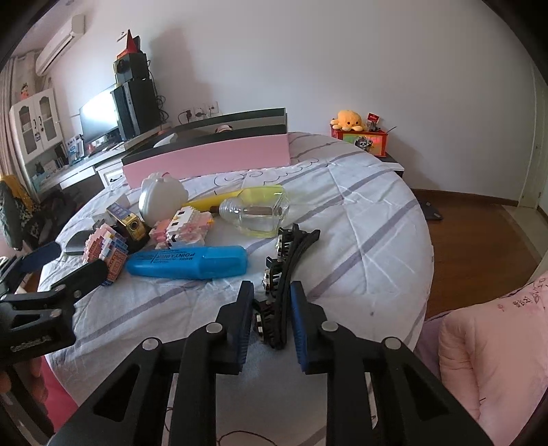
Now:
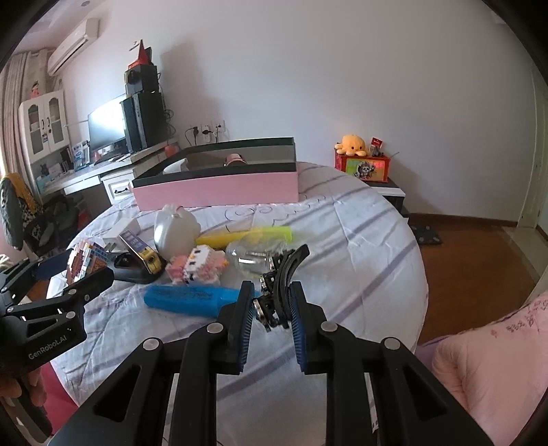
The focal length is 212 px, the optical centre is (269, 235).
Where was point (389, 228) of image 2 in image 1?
[387, 186]
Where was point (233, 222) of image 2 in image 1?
[221, 187]
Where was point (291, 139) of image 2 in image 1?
[283, 110]
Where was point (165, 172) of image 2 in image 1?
[154, 146]
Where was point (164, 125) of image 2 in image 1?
[157, 111]
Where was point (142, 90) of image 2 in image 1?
[133, 78]
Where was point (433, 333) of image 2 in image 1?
[439, 307]
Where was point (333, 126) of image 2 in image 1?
[327, 103]
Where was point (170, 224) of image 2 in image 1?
[153, 188]
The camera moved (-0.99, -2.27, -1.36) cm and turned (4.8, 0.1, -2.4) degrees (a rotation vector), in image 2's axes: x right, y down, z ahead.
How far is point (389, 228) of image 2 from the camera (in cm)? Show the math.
Match in image 1: (387, 186)
Lens distortion: too large to triangulate
Estimated depth ≈ 22.4 cm
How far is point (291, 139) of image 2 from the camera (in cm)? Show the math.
Match in image 1: (283, 110)
Lens distortion: too large to triangulate
Estimated depth ≈ 45.9 cm
